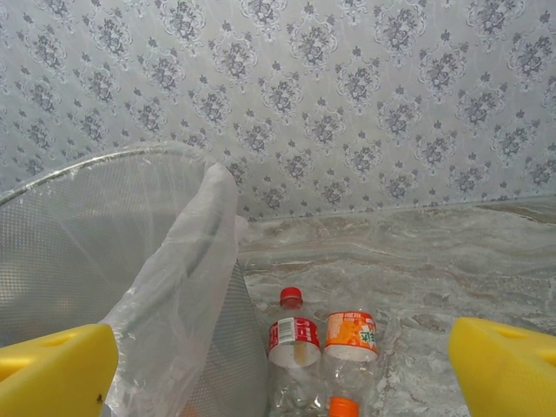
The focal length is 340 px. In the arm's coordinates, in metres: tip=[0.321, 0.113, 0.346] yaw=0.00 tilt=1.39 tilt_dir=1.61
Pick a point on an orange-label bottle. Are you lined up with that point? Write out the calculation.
Orange-label bottle: pixel (350, 327)
Where the gripper would land if lowered straight down: below the image
Error right in the image: about 0.022 m
Error up in the image: about 0.182 m
Image right, in the arm's axes = (cos(yaw), sin(yaw)) = (cos(0.00), sin(0.00)) = (1.000, 0.000)
Image up, in the arm's axes = (-sin(yaw), cos(yaw)) = (0.000, 1.000)
Move = error right * image right + error up * image up = 0.022 * (1.000, 0.000) + 0.182 * (0.000, 1.000) = (0.022, 0.182) m
New position = tip + move = (0.321, 0.113) + (0.022, 0.182) = (0.343, 0.295) m
Distance to move = sqrt(0.022^2 + 0.182^2) = 0.183 m
Lined up (within 0.02 m)? 0.183 >= 0.02, so no
